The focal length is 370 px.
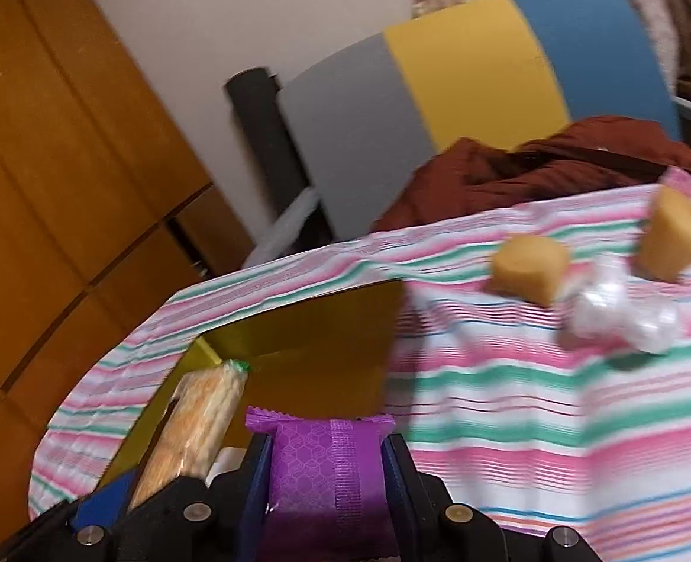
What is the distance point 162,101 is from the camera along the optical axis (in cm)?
125.6

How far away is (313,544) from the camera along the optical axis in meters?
0.085

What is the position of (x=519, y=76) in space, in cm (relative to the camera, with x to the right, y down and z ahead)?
(43.8, -54.1, 74.7)

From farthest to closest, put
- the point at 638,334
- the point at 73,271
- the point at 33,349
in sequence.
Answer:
the point at 73,271, the point at 33,349, the point at 638,334

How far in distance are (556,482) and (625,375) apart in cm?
8.5

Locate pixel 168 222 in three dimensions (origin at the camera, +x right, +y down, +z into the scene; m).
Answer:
(-0.609, -0.223, 1.162)

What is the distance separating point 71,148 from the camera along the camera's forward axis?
0.840m

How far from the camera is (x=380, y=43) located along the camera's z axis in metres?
0.854

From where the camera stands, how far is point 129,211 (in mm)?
1015

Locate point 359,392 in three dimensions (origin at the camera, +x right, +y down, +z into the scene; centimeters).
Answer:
(1.2, 8.8, 28.2)

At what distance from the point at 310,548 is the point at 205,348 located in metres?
0.367

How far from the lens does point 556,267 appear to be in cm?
25.8

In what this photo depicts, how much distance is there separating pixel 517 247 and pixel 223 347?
337mm

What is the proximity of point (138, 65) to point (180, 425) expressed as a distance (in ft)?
5.336

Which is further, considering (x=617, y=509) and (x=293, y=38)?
(x=293, y=38)

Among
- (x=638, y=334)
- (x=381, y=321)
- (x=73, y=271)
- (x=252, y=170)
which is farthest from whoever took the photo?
(x=252, y=170)

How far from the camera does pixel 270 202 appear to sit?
1477 millimetres

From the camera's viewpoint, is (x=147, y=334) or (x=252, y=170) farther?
(x=252, y=170)

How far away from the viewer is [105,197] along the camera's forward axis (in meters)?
0.935

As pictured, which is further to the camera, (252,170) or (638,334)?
(252,170)

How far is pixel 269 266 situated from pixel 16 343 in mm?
647

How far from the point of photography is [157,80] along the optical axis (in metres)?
1.208

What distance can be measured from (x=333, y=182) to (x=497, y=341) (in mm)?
876
